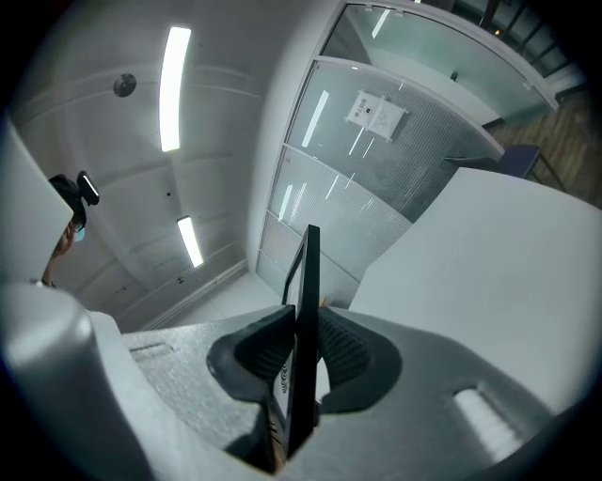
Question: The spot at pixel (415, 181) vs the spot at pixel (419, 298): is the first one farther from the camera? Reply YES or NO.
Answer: YES.

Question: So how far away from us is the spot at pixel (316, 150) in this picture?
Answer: 90.4 centimetres.

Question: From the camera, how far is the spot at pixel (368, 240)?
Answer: 98.6 centimetres.

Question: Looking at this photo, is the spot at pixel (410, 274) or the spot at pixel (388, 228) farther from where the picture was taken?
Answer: The spot at pixel (388, 228).

